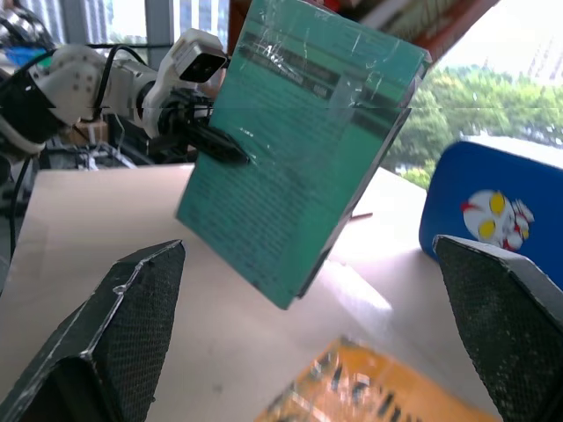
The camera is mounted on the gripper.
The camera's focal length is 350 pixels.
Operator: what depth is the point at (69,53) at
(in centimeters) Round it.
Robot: around 34 cm
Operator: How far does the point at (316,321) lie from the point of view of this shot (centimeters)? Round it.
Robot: around 35 cm
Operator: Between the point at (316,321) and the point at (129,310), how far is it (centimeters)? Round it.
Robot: around 31 cm
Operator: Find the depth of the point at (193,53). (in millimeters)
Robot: around 322 mm
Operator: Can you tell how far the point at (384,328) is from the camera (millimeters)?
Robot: around 355 mm
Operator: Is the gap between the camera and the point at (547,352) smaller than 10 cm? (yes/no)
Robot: yes
